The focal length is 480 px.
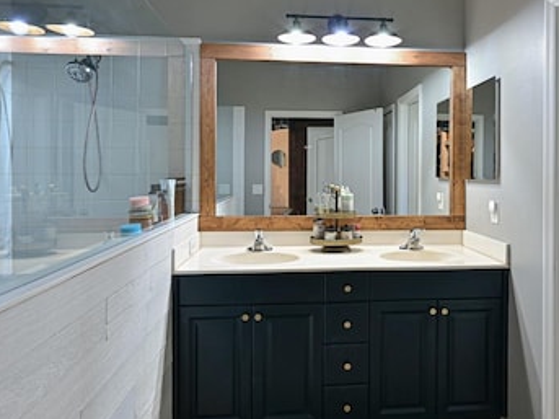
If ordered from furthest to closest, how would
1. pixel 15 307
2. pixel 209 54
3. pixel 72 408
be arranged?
pixel 209 54 > pixel 72 408 > pixel 15 307

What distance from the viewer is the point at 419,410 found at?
236 centimetres

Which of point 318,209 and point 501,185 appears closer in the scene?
point 501,185

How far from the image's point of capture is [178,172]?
2634mm

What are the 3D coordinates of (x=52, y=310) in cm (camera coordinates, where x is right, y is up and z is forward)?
(-52, -23, 121)

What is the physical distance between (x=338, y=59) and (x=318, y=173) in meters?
0.69

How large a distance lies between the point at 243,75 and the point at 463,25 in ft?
4.51

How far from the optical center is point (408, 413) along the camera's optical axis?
7.74ft

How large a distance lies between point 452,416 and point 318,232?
3.81 feet

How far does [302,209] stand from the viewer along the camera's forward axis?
2869 mm

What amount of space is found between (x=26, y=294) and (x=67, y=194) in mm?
562

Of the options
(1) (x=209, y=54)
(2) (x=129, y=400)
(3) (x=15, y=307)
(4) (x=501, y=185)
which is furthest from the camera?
(1) (x=209, y=54)

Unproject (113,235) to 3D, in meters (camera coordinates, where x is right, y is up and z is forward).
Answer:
(-0.57, -0.08, 1.76)

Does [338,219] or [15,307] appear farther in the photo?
[338,219]

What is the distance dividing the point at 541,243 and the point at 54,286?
1755 millimetres

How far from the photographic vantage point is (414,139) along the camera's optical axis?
2.81 meters

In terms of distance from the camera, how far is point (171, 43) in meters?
2.63

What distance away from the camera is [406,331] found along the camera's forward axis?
2.34m

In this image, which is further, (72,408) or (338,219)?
(338,219)

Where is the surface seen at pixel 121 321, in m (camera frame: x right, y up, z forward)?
(-0.51, -0.36, 1.68)

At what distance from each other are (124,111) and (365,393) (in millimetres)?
1704

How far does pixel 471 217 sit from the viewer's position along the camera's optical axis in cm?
268

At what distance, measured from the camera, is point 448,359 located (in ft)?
7.69
